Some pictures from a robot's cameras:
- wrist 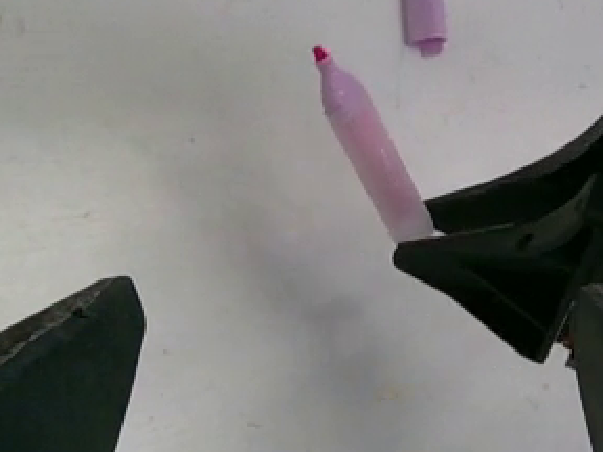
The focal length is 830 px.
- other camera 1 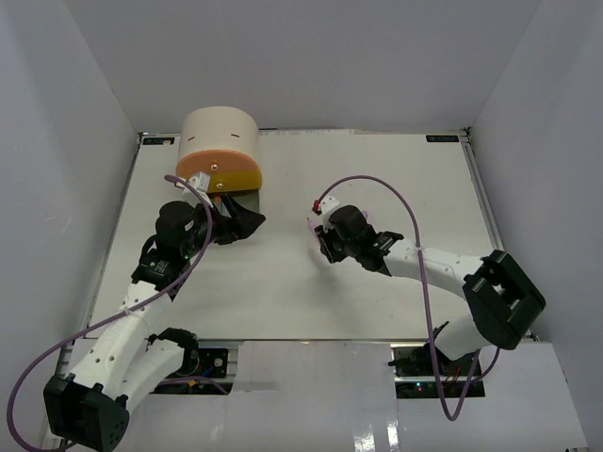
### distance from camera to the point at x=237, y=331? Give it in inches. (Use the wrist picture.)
Looks like 15.4 inches.

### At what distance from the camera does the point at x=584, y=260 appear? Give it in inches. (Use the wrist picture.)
I'd say 11.2 inches.

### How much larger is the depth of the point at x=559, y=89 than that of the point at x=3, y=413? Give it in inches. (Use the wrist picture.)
19.1 inches.

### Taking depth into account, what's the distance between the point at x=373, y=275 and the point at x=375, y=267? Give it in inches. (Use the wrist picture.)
That's roughly 0.2 inches.

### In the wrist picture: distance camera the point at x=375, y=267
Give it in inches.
Depth: 17.7 inches.

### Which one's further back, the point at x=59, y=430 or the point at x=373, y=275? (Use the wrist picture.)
Probably the point at x=373, y=275.

